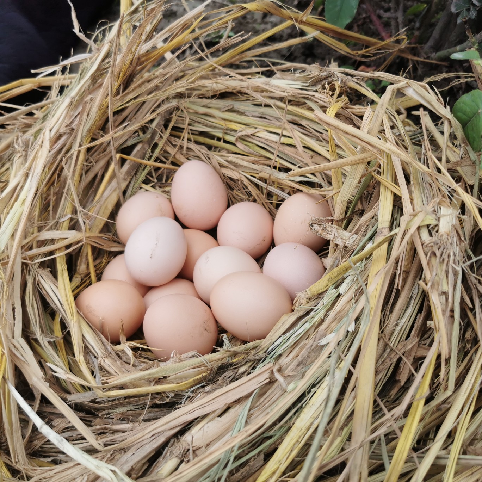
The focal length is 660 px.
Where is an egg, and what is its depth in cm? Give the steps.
Pixel: (249, 304)
Edge pixels: (210, 302), (290, 307)
Apparent size = sqrt((290 - 210)**2 + (307 - 302)**2) = 80 px
Actual size ~ 5.4 cm
Depth = focal length * actual size / apparent size = 660 * 5.4 / 80 = 44.6 cm
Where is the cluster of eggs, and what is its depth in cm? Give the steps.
Pixel: (203, 264)
Edge pixels: (77, 305), (330, 214)
Apparent size = sqrt((330 - 77)**2 + (305 - 214)**2) = 269 px
Actual size ~ 19.5 cm
Depth = focal length * actual size / apparent size = 660 * 19.5 / 269 = 47.8 cm
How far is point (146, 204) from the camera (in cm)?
51.6
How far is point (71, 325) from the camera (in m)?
0.440
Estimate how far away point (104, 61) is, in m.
0.505
